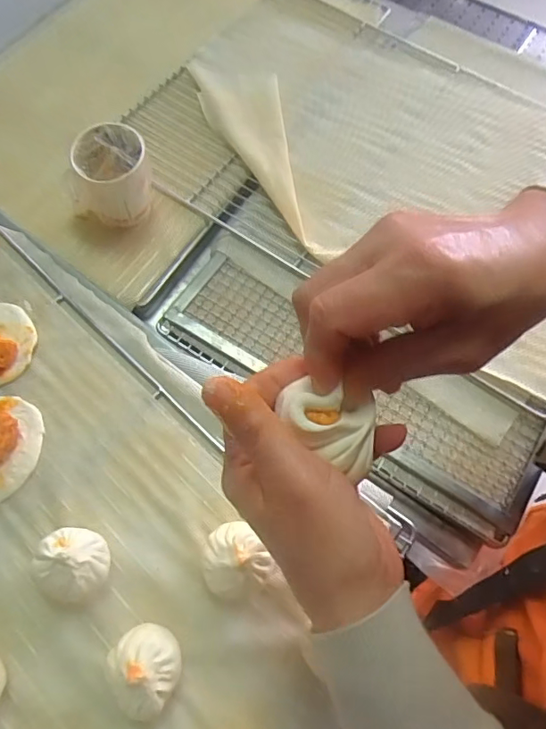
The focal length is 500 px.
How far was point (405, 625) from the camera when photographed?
0.686 feet

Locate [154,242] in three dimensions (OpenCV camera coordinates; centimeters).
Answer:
(-12.9, -13.3, 55.0)

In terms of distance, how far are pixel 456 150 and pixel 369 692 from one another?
605 mm

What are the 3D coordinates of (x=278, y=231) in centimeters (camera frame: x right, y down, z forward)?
(0.6, -14.8, 55.9)

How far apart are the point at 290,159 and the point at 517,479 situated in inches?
16.63

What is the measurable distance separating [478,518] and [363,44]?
62.4 cm

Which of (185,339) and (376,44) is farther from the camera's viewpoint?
(376,44)

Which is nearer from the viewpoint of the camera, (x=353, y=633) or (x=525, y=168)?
(x=353, y=633)

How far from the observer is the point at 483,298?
0.630 feet

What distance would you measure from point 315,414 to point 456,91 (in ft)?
2.014

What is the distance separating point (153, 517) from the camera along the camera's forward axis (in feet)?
1.384

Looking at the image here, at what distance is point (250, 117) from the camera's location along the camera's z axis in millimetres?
615

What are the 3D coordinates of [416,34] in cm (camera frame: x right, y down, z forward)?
(20.2, -46.5, 70.9)

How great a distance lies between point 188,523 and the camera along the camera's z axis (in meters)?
0.419

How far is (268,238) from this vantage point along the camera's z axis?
1.824 feet

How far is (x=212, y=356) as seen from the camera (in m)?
0.513

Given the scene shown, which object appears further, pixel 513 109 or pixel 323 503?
pixel 513 109

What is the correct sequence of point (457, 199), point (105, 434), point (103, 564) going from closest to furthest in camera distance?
point (103, 564) → point (105, 434) → point (457, 199)

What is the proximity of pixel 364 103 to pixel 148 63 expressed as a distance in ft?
0.989

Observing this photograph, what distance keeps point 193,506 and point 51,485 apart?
12.4 cm

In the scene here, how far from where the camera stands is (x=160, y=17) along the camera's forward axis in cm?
65.5

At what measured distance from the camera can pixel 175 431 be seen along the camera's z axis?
45.2 centimetres

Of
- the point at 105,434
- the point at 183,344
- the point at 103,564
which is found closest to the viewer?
the point at 103,564
